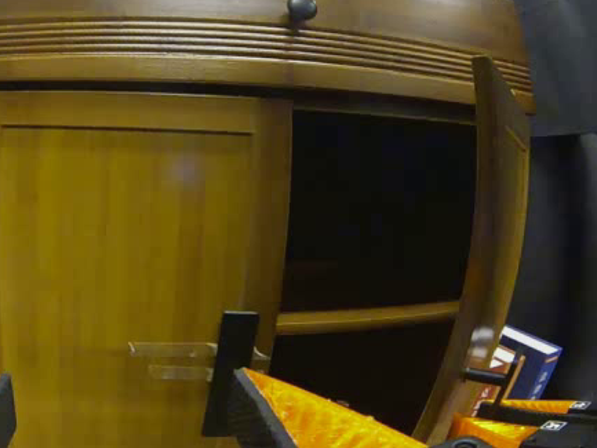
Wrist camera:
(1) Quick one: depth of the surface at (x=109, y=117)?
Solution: 11.9 in
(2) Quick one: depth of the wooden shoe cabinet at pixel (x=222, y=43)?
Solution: 12.6 in
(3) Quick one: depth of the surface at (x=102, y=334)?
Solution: 13.0 in
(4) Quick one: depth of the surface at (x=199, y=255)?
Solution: 13.8 in
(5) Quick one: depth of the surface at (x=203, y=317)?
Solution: 14.2 in
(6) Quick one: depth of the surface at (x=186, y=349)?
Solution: 14.2 in
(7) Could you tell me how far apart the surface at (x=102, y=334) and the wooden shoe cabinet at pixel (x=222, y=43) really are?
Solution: 11.4 in
